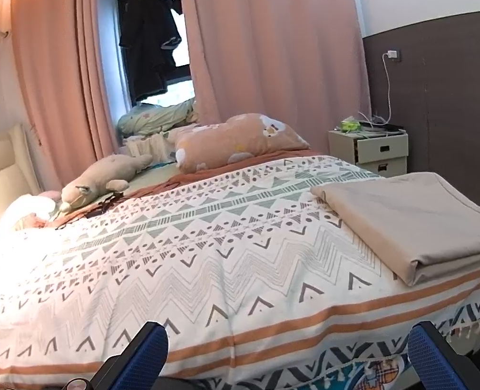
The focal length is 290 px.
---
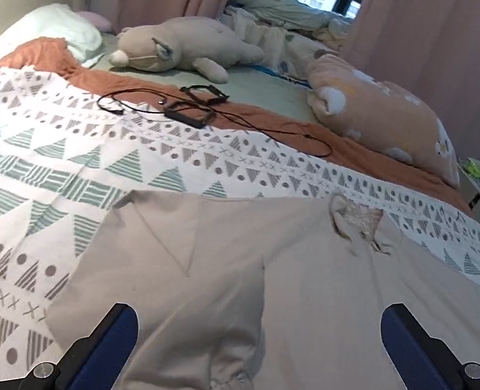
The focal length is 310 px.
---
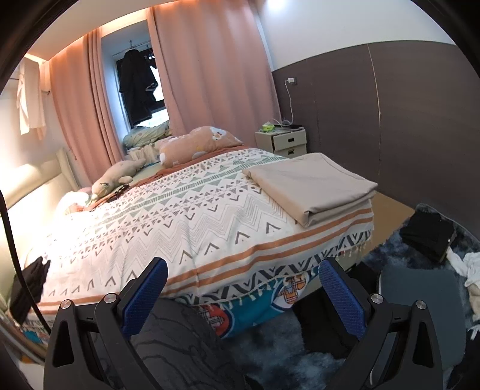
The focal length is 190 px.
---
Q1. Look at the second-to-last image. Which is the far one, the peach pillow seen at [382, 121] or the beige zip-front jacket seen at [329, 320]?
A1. Of the two, the peach pillow seen at [382, 121] and the beige zip-front jacket seen at [329, 320], the farther is the peach pillow.

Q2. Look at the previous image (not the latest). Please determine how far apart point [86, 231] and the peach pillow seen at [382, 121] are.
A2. Straight-line distance, point [86, 231] to the peach pillow seen at [382, 121]: 92.9 centimeters.

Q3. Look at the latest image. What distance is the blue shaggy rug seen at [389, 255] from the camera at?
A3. Along the camera's viewing axis, the blue shaggy rug seen at [389, 255] is 67.2 centimeters out.

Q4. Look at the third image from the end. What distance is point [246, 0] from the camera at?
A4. The depth at point [246, 0] is 174.2 centimeters.

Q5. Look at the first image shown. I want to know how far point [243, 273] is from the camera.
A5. The camera sees point [243, 273] at a depth of 50.3 centimeters.

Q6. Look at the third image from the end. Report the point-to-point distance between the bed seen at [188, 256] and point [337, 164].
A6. Point [337, 164] lies at a distance from the bed seen at [188, 256] of about 70.4 centimeters.

